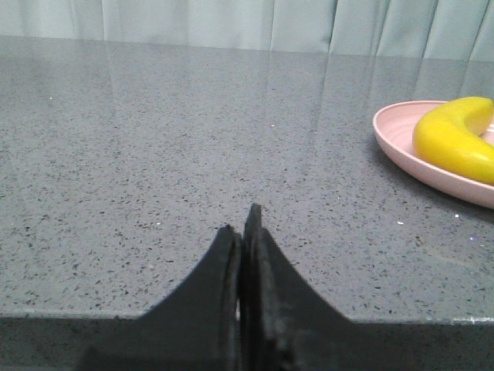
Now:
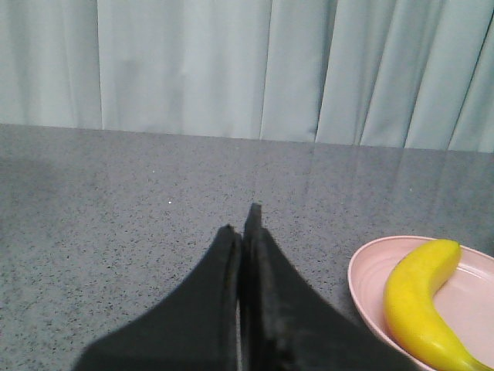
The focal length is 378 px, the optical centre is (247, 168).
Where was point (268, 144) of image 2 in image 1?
[280, 54]
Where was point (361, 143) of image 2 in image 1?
[378, 53]
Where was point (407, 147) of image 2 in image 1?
[426, 57]
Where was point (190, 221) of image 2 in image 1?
[200, 99]
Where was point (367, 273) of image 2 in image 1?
[393, 127]
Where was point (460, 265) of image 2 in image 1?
[491, 126]
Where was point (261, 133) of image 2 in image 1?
[271, 42]
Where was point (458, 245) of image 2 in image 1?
[492, 101]
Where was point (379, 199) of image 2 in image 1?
[400, 89]
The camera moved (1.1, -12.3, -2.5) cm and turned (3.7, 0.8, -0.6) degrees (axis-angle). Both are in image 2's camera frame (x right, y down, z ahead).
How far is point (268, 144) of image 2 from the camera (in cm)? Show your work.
In image 1: (280, 54)
Lens distortion: small
Corrected for the turn = (280, 54) rotated by (-3.7, -0.8, 0.6) degrees = (275, 81)
Disparity in y = 81 - 144 = -63 px
Pixels from centre = 81 - 168 = -87 px
Depth = (focal length * move down - pixels from centre * move ahead) / disparity = (378 * (-12.3) - (-87) * (-2.5)) / (-63) = (-4649.4 - 217.5) / (-63) = -4866.9 / (-63) = 77.3 cm
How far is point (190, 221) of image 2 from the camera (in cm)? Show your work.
In image 1: (200, 99)
Lens distortion: small
Corrected for the turn = (200, 99) rotated by (-3.7, -0.8, 0.6) degrees = (196, 123)
Disparity in y = 123 - 221 = -98 px
Pixels from centre = 123 - 168 = -45 px
Depth = (focal length * move down - pixels from centre * move ahead) / disparity = (378 * (-12.3) - (-45) * (-2.5)) / (-98) = (-4649.4 - 112.5) / (-98) = -4761.9 / (-98) = 48.6 cm
